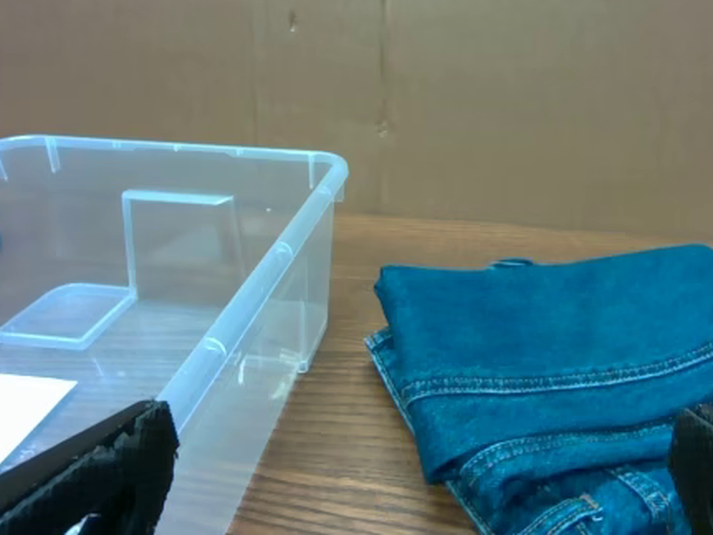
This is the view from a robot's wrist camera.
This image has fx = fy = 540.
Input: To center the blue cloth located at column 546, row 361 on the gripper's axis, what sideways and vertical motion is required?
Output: right by 7.4 centimetres, down by 13.2 centimetres
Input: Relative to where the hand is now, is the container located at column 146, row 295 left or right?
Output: left
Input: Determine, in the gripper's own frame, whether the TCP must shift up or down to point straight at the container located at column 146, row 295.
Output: down
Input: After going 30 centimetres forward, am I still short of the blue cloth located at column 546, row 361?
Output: nope
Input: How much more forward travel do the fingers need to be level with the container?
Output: 31.6 centimetres
